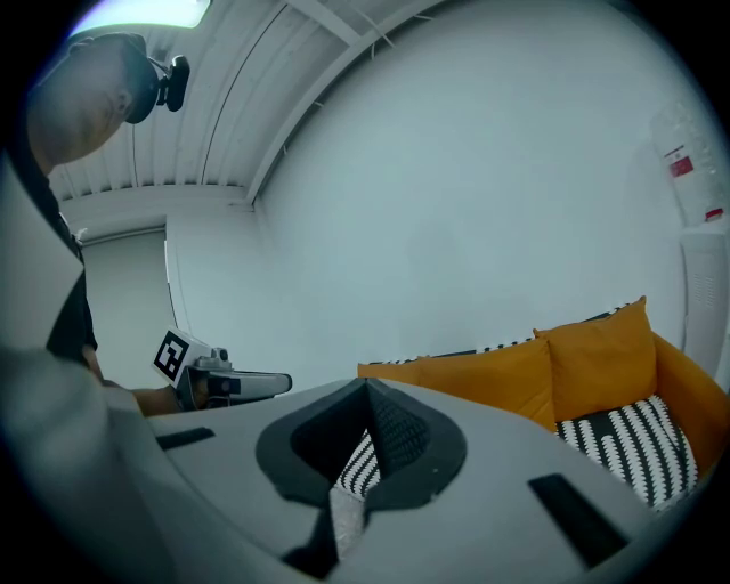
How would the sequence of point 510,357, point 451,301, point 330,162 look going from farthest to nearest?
point 330,162 → point 451,301 → point 510,357

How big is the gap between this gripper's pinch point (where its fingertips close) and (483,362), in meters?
0.667

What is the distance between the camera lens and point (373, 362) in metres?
1.167

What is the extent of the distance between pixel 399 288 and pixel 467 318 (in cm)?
39.1

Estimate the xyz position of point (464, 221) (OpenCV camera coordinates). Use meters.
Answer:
(0.444, -0.325, 0.695)

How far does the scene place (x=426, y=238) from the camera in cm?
82.1

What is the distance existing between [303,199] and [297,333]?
4.319 feet

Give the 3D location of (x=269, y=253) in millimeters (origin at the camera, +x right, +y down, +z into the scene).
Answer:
(-1094, -430, 1734)

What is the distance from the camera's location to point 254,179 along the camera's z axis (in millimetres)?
1496

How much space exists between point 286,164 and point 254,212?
2.495ft

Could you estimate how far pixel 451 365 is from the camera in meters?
0.646

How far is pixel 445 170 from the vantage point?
68.4cm

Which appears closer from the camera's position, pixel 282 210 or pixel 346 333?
pixel 346 333

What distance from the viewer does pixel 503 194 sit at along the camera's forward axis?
1.852ft

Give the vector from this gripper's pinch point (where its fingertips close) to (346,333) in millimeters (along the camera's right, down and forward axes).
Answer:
(-158, 258, 1158)

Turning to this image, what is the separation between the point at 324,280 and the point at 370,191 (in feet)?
2.344

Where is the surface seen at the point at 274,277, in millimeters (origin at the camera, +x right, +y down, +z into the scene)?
(-1034, -162, 1752)

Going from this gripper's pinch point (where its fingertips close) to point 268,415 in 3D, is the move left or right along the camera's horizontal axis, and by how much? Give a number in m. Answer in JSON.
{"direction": "left", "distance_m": 0.030}

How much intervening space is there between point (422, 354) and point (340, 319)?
640mm

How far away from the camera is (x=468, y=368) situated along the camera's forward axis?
1.913 feet

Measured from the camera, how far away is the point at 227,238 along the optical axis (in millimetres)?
1490

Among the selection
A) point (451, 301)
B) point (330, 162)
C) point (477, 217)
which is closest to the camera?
point (477, 217)

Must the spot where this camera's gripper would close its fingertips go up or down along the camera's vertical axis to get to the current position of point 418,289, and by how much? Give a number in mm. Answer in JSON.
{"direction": "up", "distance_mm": 70}

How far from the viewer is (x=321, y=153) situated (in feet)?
3.630

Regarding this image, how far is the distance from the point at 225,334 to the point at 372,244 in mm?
1482

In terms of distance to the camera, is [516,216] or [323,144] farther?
[323,144]

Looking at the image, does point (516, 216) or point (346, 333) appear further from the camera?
point (346, 333)
